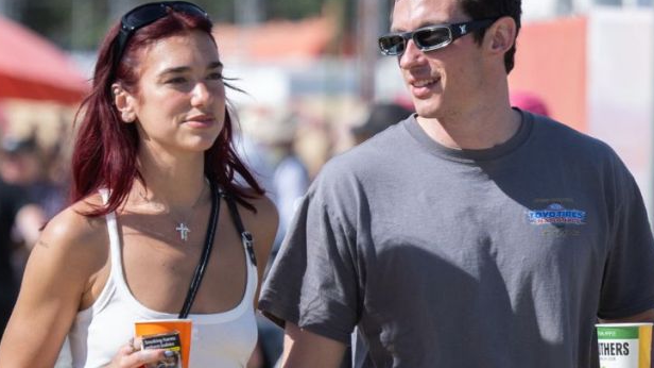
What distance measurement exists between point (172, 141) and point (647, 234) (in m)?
1.11

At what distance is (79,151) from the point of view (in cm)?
674

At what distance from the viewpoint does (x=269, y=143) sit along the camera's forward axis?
3084cm

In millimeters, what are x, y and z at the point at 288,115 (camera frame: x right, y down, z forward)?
(-369, -651, 29092)

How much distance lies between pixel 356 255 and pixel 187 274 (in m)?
0.36

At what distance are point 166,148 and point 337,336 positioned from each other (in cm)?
59

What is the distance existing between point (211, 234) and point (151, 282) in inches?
15.0

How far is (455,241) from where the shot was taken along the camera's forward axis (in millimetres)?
6335

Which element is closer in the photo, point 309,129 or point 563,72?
point 563,72

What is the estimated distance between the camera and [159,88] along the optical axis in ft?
21.5

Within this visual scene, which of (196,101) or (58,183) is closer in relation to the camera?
(196,101)

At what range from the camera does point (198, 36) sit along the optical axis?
6.63 metres

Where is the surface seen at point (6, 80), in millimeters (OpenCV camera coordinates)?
(-2440, -789, 23311)

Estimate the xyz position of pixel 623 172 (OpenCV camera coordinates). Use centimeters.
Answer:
(66, -2, 679)

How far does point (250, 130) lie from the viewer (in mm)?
36889

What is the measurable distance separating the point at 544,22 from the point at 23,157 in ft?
21.4

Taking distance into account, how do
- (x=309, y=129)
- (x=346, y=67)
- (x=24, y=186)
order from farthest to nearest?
(x=346, y=67) → (x=309, y=129) → (x=24, y=186)

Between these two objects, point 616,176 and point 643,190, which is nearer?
point 616,176

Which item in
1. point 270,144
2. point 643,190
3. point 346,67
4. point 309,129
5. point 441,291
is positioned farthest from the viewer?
point 346,67

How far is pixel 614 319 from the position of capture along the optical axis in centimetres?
697

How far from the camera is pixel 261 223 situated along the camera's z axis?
7105mm

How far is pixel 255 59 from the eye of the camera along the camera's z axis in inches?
3093

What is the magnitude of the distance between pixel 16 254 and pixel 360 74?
27.2 meters
